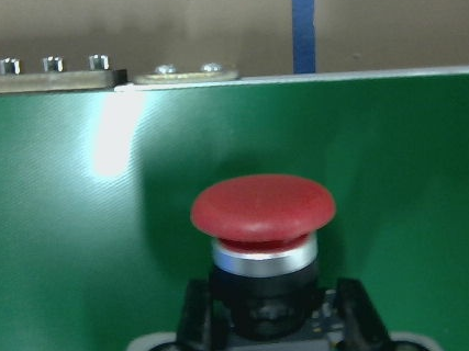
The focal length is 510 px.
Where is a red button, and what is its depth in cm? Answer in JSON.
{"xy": [253, 208], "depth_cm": 13.7}
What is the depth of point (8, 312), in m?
0.173
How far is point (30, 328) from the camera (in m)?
0.174
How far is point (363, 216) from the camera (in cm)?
17.0
